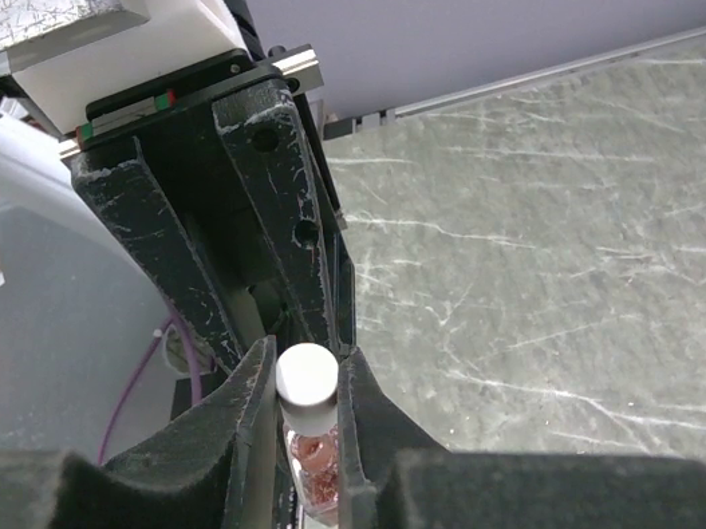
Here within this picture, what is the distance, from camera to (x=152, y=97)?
6.41 inches

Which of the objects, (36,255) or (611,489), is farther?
(36,255)

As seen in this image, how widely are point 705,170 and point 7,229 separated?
0.828 meters

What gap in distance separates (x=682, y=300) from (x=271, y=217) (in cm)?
38.1

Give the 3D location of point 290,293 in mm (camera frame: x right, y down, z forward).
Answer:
(-20, 9, 185)

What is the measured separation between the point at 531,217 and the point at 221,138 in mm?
417

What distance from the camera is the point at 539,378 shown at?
43.9 centimetres

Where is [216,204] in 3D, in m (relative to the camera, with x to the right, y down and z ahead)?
(-0.043, -0.019, 0.182)

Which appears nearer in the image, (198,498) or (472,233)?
(198,498)

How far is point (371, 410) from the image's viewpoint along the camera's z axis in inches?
3.77

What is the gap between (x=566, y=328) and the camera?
45.4 cm

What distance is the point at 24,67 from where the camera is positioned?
0.145m

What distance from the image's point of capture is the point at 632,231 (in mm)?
483

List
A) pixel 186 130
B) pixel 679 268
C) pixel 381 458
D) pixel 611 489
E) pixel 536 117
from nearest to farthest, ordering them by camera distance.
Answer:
pixel 611 489
pixel 381 458
pixel 186 130
pixel 679 268
pixel 536 117

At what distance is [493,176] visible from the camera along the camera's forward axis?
22.25 inches

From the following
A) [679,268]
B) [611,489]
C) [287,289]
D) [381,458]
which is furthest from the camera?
[679,268]

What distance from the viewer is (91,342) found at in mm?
609

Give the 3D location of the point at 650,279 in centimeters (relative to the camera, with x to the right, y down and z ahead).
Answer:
(23.0, 1.2, 45.5)

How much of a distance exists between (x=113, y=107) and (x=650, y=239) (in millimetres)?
438

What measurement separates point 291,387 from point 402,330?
0.373 m

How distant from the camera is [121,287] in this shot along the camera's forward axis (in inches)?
25.19

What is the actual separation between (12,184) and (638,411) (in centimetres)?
47.1

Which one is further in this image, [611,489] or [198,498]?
[198,498]
